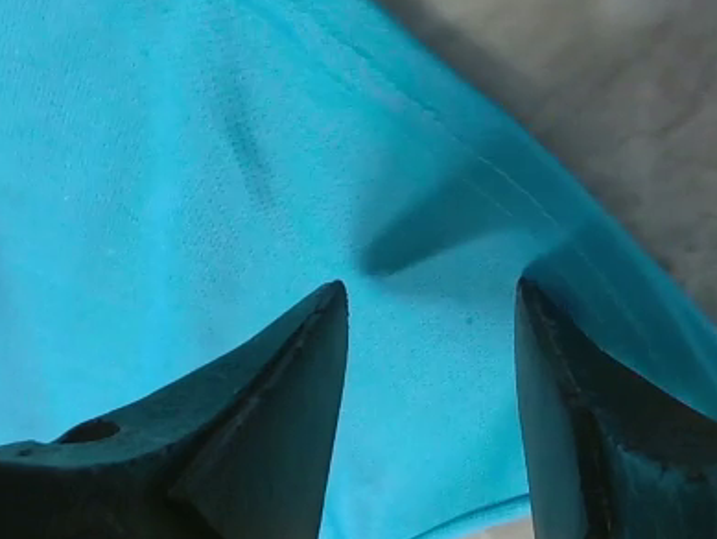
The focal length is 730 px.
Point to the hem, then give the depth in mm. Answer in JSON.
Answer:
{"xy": [459, 141], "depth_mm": 127}

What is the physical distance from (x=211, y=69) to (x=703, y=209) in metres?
0.093

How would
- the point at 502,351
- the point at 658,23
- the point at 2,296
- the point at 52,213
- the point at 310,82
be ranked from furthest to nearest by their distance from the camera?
the point at 2,296 > the point at 52,213 > the point at 502,351 > the point at 310,82 > the point at 658,23

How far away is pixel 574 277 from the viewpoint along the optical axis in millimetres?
138

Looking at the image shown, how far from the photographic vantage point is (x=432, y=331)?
0.164 m

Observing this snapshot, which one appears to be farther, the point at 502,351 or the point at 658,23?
the point at 502,351

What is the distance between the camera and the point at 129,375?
8.71 inches

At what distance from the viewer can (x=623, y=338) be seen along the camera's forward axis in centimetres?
14.3

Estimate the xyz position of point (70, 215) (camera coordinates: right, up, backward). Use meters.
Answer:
(-0.068, 0.013, -0.183)

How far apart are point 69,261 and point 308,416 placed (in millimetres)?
105

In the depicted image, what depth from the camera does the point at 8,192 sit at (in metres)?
0.185

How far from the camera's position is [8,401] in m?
0.259

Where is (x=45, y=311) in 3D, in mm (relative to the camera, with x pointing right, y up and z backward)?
(-86, -11, -215)

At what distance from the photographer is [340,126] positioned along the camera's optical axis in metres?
0.136

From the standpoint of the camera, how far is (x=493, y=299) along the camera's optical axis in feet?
0.494

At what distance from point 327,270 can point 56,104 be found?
67 millimetres

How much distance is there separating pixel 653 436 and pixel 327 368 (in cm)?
7.0

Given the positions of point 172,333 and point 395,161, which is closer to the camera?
point 395,161
